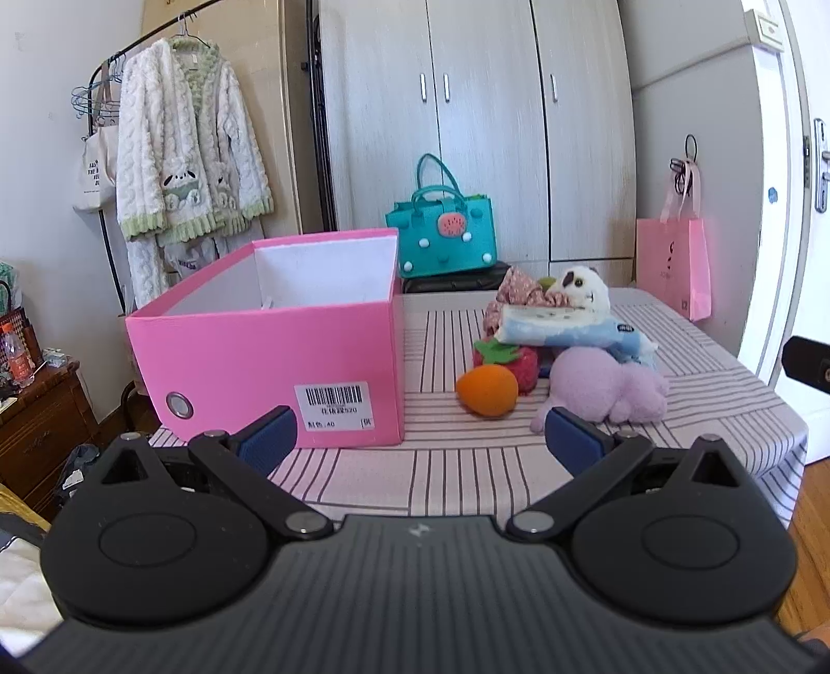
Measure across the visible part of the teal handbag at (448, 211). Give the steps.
Actual size ≈ 29.8 cm
Endpoints: (386, 221), (491, 205)
Size in the image = √((491 - 386)² + (221 - 205)²) = 106 px
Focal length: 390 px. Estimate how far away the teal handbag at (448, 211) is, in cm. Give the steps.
Distance = focal length · actual size / size in the image = 390 · 29.8 / 106 = 109.6 cm
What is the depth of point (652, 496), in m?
0.06
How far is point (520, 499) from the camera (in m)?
0.21
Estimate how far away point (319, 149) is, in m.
1.19
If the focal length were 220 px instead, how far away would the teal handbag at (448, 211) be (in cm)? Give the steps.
Distance = focal length · actual size / size in the image = 220 · 29.8 / 106 = 61.8 cm
